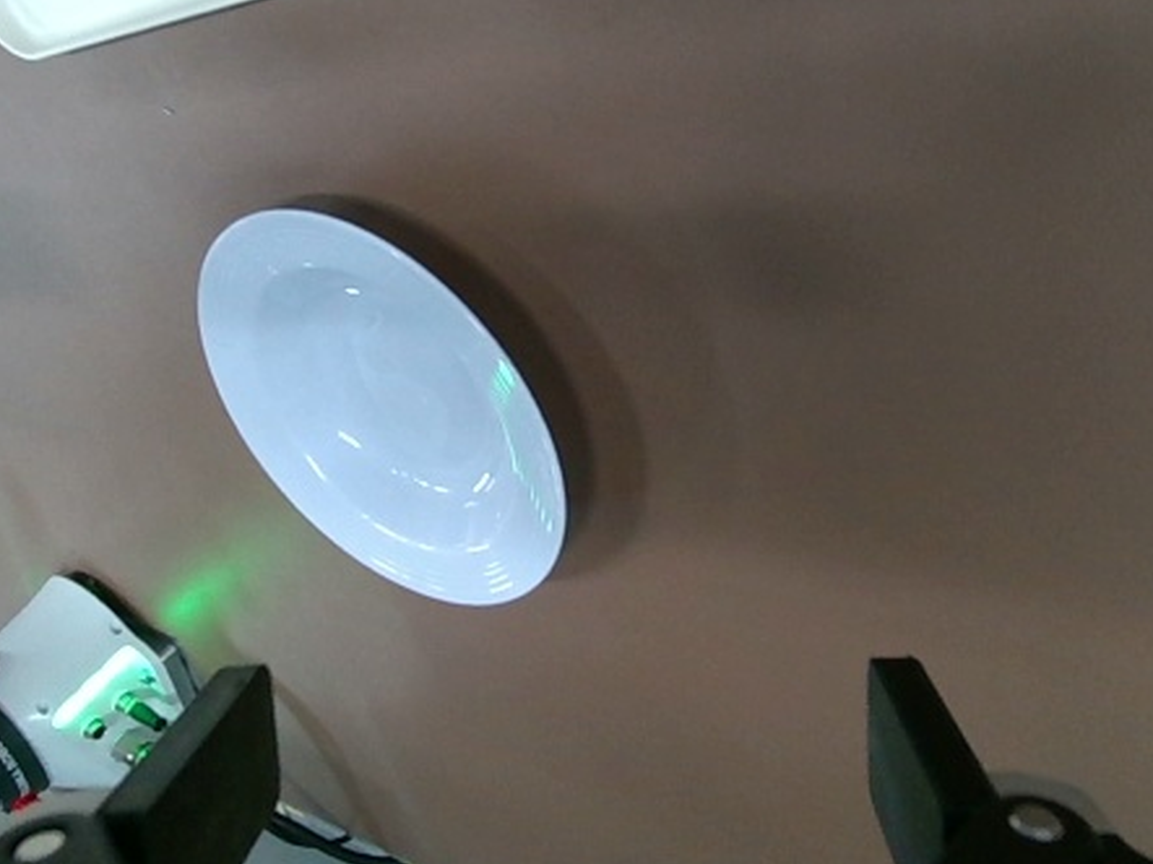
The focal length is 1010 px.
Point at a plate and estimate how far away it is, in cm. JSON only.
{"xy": [378, 402], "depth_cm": 50.0}
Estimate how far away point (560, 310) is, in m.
0.422
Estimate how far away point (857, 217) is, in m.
0.331
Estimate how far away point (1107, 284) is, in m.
0.300
